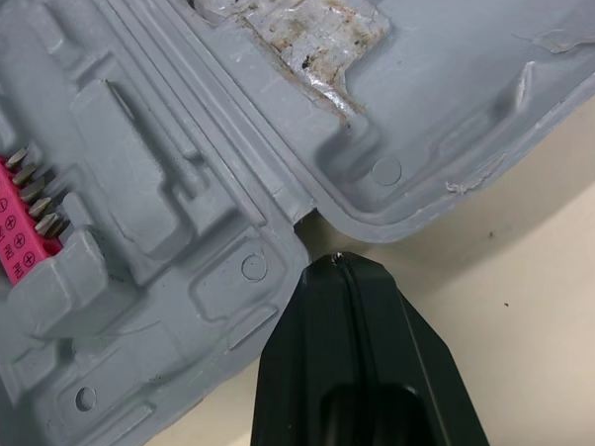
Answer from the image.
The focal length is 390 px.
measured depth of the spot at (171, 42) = 12 centimetres
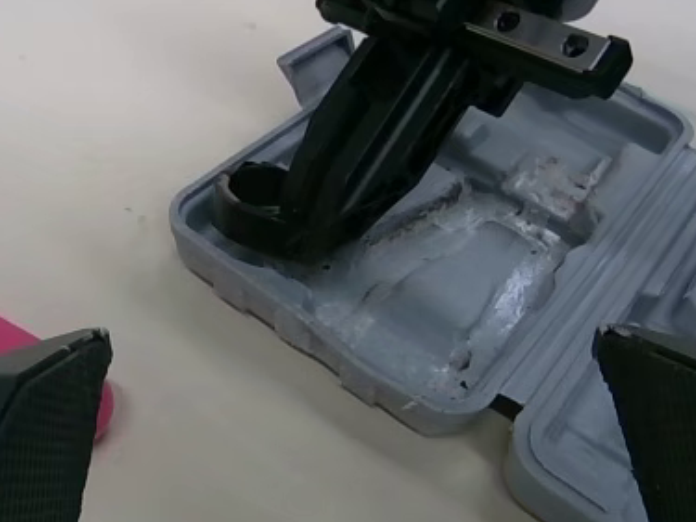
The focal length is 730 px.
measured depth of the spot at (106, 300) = 24 centimetres
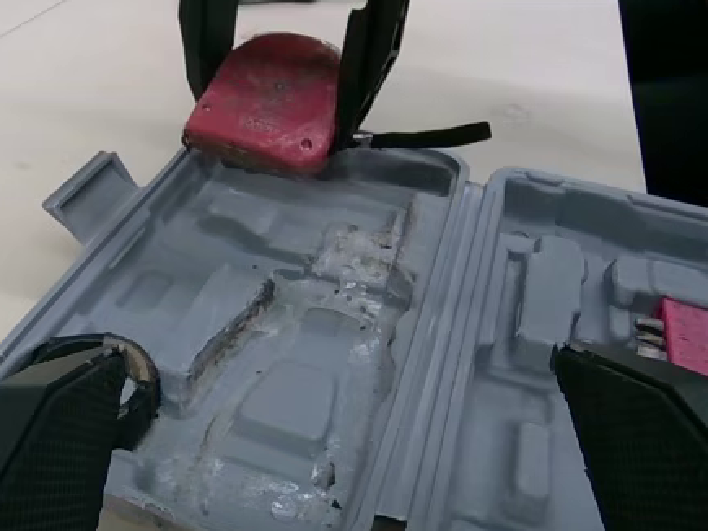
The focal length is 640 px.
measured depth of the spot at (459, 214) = 27 centimetres
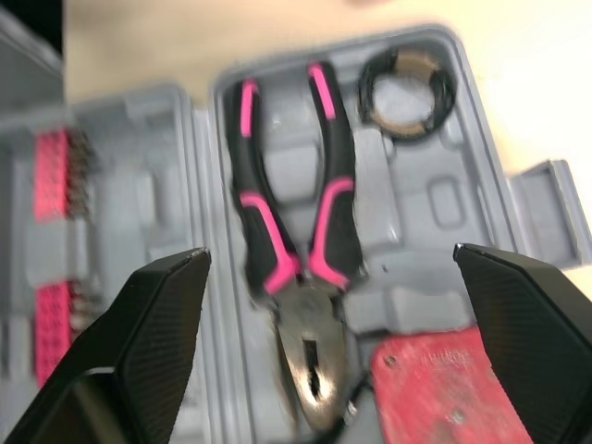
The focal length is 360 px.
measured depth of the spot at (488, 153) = 16 centimetres
